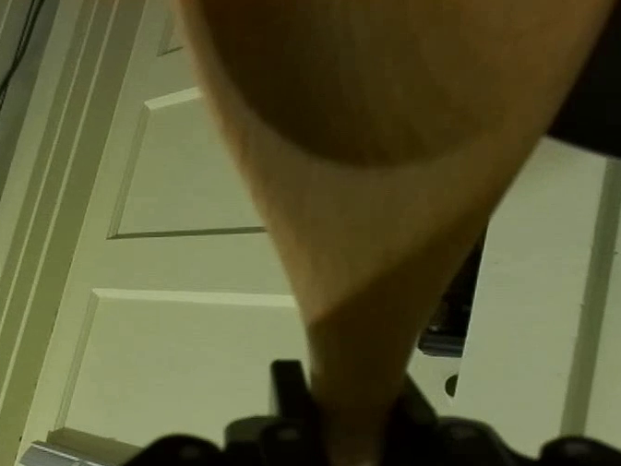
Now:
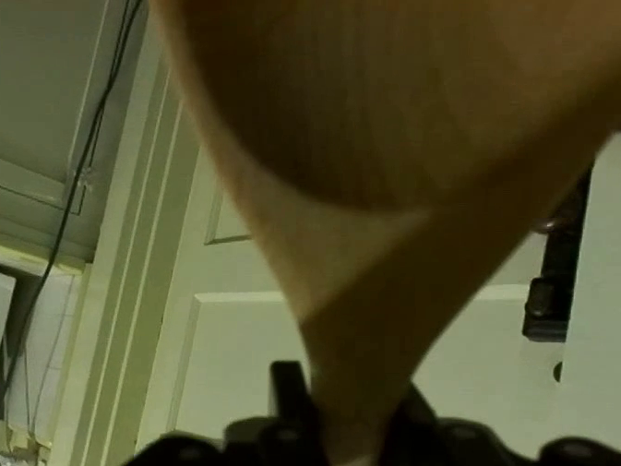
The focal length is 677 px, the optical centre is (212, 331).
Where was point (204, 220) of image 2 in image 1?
[108, 214]
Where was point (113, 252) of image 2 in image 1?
[7, 240]
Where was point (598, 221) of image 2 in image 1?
[496, 244]
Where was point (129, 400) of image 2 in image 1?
[16, 396]
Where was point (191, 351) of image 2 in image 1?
[86, 347]
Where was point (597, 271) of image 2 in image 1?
[494, 291]
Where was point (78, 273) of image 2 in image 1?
out of view
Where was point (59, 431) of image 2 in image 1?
out of view
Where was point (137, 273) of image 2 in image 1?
[32, 263]
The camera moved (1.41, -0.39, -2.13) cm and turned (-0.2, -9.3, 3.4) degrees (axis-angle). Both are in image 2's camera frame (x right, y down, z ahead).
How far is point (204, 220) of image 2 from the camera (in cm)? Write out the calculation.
Match in image 1: (108, 214)
Lens distortion: small
With the camera's turn undone = (108, 214) rotated by (0.2, 9.3, -3.4) degrees = (212, 216)
Shift in x = 212 - 204 = 8 px, too small to triangulate
Depth by eye ≈ 129.2 cm
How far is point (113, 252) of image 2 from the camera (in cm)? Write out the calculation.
Match in image 1: (7, 240)
Lens distortion: small
With the camera's turn undone = (7, 240) rotated by (0.2, 9.3, -3.4) degrees = (117, 250)
Shift in x = 117 - 113 = 4 px, too small to triangulate
Depth by eye ≈ 131.7 cm
